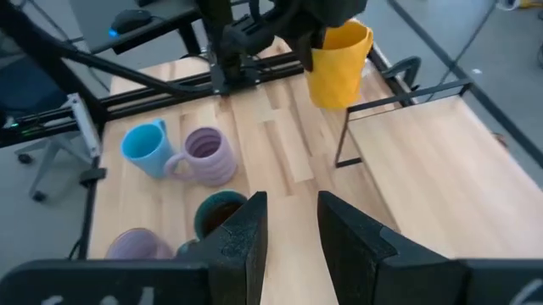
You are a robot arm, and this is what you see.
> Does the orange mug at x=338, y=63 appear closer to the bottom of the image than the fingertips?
No
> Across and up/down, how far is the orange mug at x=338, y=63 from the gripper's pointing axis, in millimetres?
76 millimetres right and 41 millimetres up
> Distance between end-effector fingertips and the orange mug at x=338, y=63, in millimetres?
Approximately 278 millimetres
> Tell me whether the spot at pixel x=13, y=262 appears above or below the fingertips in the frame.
Below
